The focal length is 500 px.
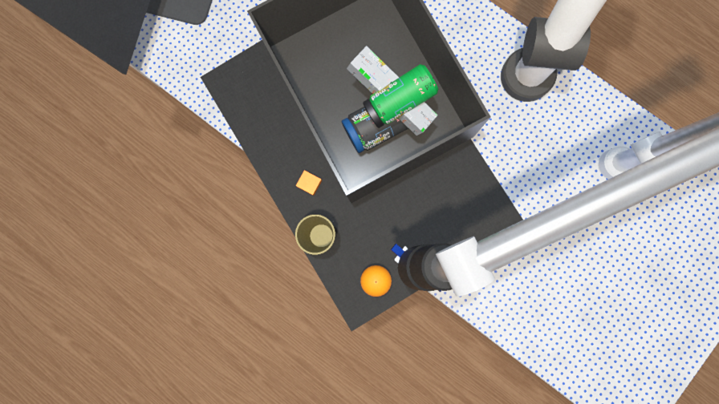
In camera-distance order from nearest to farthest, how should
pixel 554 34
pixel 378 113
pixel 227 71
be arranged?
pixel 554 34 < pixel 378 113 < pixel 227 71

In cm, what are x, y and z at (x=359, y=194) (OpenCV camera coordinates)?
(-0.1, -1.5, 99.2)

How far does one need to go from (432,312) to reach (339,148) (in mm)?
857

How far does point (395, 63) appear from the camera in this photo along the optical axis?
109.6 cm

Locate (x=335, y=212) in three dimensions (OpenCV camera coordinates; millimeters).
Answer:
(-53, 23, 1074)

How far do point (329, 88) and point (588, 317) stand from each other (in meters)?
0.734

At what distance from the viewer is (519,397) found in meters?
1.682

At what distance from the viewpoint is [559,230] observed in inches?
22.69

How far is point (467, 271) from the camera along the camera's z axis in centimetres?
58.8

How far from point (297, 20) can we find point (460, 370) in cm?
124.7

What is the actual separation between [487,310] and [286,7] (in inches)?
29.25

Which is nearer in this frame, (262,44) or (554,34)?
(554,34)

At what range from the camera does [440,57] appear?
98.6cm

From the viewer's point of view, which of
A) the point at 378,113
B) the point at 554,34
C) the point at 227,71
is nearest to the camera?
the point at 554,34

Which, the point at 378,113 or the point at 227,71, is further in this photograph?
the point at 227,71

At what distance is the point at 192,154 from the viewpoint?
1.800 m

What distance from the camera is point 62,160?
181.5 cm

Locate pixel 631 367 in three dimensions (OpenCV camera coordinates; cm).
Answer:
(55.9, 34.0, 102.3)

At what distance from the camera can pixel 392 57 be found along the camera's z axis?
109.7cm

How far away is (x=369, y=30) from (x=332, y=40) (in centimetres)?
8.5

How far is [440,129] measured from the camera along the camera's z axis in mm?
1079

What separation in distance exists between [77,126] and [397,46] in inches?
52.50

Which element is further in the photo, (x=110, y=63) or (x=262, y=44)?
(x=262, y=44)
